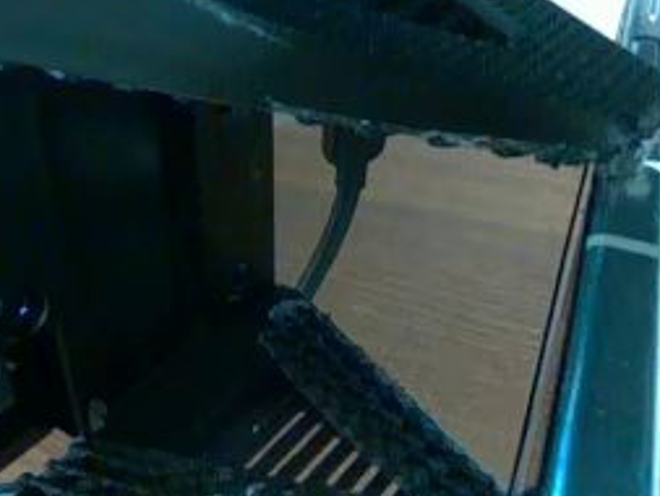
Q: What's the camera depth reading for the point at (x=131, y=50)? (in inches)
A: 3.3 inches
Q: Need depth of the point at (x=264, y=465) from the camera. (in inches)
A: 5.6 inches
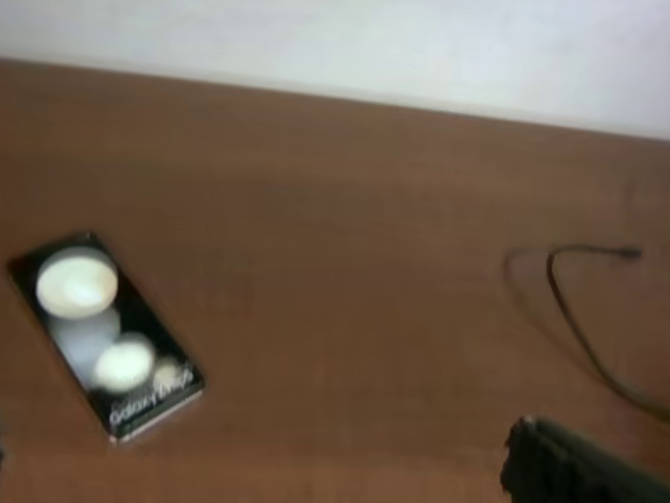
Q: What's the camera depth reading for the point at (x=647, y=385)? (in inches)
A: 18.3 inches
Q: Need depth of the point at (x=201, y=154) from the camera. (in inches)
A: 20.3 inches
